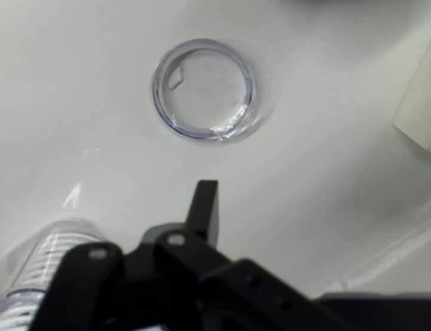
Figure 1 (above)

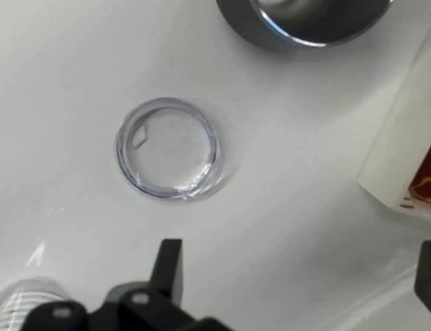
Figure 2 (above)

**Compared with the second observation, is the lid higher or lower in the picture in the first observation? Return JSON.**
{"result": "higher"}

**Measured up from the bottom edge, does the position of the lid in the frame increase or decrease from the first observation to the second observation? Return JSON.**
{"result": "decrease"}

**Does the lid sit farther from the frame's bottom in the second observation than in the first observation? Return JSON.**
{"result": "no"}

